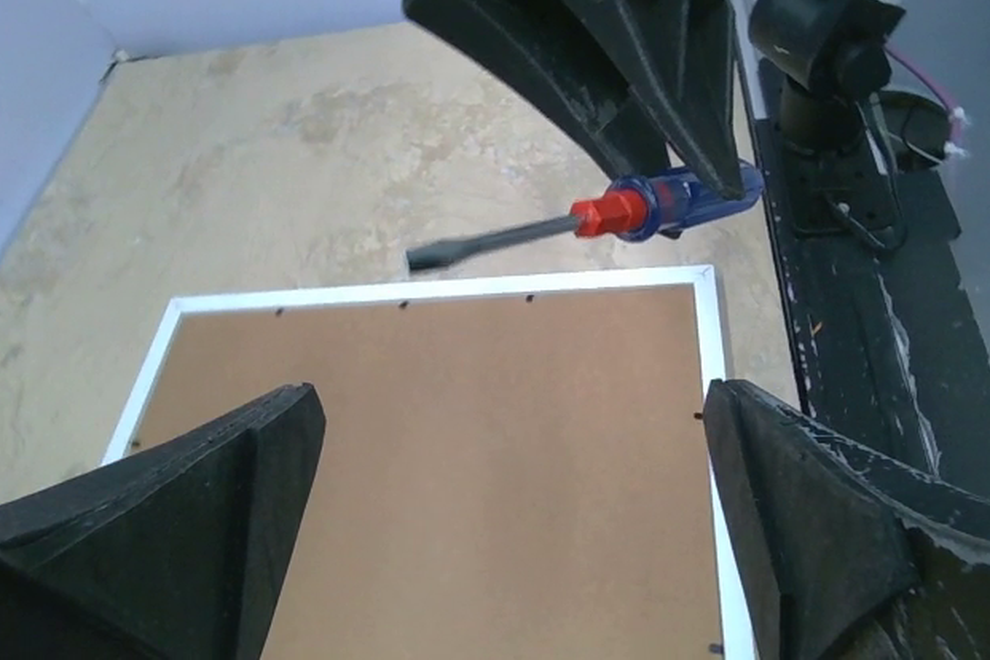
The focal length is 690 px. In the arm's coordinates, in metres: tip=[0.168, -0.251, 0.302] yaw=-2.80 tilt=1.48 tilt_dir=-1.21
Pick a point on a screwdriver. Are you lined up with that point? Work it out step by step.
Screwdriver: at (656, 204)
Where the gripper would land if lowered straight down: (643, 634)
Offset right in the picture ≈ 0.034 m
Offset up in the picture ≈ 0.072 m
Picture right, in the arm's axes = (cos(yaw), sin(yaw)) = (cos(-2.80), sin(-2.80)) = (-0.942, -0.335)
Picture up, in the arm's axes = (-sin(yaw), cos(yaw)) = (0.335, -0.942)
Move = offset right * picture right + offset up * picture up = 0.034 * (-0.942, -0.335) + 0.072 * (0.335, -0.942) = (-0.008, -0.079) m
Goal = tip + move = (0.168, -0.251) + (-0.008, -0.079) = (0.160, -0.330) m
Length of the move = sqrt((-0.008)^2 + (-0.079)^2) = 0.079 m
Lined up (within 0.02 m)? 0.079 >= 0.02, so no
